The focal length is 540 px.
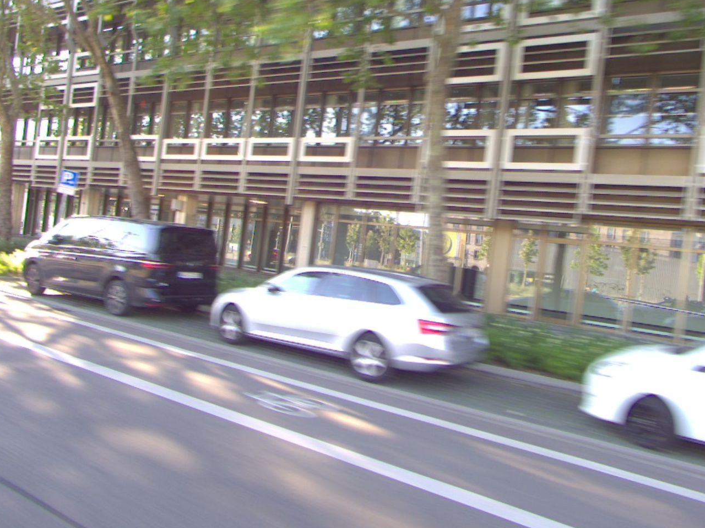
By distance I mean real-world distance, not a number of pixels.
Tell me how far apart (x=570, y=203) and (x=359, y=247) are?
424 inches

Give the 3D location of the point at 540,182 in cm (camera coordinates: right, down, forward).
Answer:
(524, -217, 1489)

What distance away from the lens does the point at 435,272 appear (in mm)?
11219

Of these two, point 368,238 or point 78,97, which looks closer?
point 368,238

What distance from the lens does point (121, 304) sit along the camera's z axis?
1079cm

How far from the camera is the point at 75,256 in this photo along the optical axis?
11618 mm

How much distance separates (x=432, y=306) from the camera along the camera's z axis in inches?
283

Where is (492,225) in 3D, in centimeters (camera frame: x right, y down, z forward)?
(443, -117, 1700)

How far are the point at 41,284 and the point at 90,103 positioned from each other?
17.2 metres

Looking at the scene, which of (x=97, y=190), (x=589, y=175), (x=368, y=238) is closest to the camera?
(x=589, y=175)

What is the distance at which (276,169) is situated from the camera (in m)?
20.1

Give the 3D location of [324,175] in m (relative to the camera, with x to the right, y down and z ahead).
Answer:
(-0.94, -2.94, 18.88)

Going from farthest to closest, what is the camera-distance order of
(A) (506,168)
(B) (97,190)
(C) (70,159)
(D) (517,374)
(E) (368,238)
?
1. (B) (97,190)
2. (C) (70,159)
3. (E) (368,238)
4. (A) (506,168)
5. (D) (517,374)

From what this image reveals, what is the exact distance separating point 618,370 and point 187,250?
8244 mm

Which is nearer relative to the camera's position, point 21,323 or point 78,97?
point 21,323

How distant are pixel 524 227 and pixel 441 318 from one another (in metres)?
10.9

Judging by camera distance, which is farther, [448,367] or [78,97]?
[78,97]

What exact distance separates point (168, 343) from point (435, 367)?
175 inches

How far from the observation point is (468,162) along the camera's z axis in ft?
56.3

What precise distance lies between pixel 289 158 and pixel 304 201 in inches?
67.8

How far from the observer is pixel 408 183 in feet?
56.4

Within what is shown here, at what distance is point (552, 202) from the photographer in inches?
576

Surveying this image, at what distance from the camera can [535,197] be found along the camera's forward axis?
15967 millimetres
